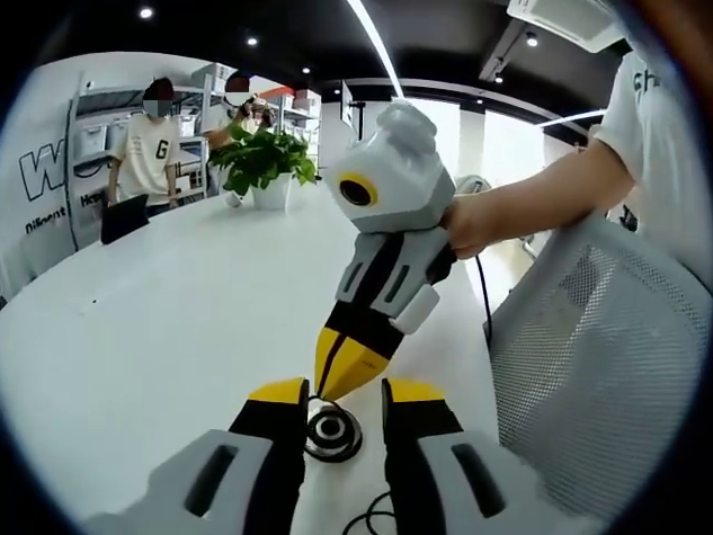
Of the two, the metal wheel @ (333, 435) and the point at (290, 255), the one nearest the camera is the metal wheel @ (333, 435).
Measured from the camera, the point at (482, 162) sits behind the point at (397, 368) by 4.53 metres.
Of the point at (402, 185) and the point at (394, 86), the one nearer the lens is the point at (402, 185).
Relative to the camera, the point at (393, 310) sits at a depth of 0.14 metres.
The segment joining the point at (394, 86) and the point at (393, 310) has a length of 5.27 metres.
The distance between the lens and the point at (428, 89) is 4.22 metres.
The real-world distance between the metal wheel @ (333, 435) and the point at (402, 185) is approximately 0.16 metres.
